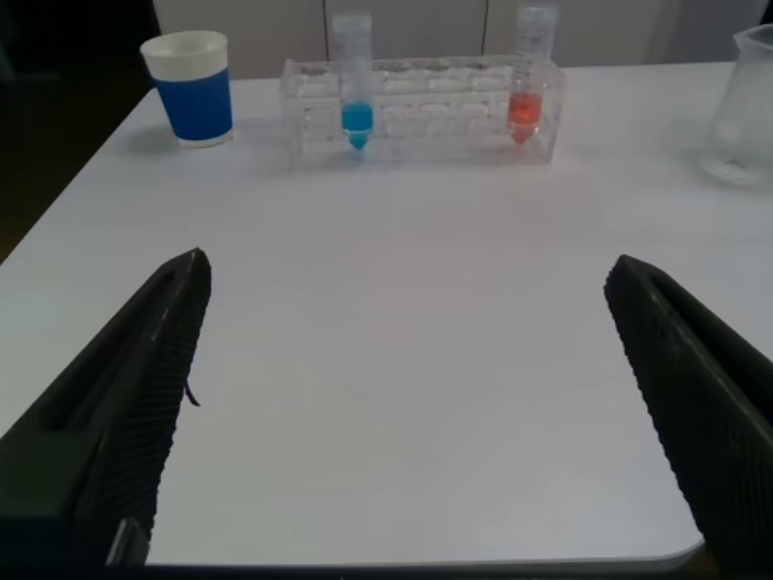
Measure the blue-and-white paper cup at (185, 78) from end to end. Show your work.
Physical size ≈ 10.6 cm
Endpoints: (182, 33), (191, 145)
Size in pixels = √((191 − 182)² + (145 − 33)²) = 112 px
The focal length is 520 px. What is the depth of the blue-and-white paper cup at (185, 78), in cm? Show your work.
Depth = focal length × physical size / size in pixels = 520 × 10.6 / 112 = 49.2 cm
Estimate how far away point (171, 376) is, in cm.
8.8
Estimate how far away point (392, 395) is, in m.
0.279
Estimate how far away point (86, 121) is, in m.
2.500
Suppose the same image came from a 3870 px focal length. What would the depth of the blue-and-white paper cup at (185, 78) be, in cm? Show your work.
Depth = focal length × physical size / size in pixels = 3870 × 10.6 / 112 = 366.3 cm
